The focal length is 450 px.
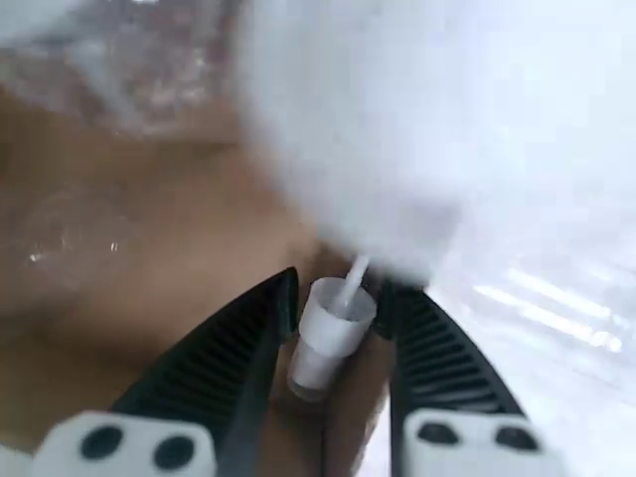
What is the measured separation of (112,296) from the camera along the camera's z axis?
0.180 metres

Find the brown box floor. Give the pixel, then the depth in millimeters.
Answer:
(150, 249), 177 millimeters

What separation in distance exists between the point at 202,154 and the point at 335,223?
5.7cm

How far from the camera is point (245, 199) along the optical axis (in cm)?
17.3

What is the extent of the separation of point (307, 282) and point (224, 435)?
0.329ft

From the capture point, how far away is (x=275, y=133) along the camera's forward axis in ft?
0.551

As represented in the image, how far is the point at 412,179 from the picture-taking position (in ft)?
0.555

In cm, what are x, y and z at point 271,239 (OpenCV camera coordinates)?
(-2.1, 0.0, 17.5)

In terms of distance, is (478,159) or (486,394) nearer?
(486,394)

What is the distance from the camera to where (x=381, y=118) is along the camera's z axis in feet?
0.542

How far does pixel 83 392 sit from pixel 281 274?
9.9cm

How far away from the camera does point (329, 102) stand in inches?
6.49

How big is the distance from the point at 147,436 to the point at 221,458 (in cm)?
1.3

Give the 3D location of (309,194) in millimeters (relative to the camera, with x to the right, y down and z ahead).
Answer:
(-7, -17, 172)

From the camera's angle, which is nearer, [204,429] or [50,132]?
[204,429]

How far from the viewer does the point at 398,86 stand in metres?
0.163

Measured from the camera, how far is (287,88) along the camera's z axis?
6.49 inches
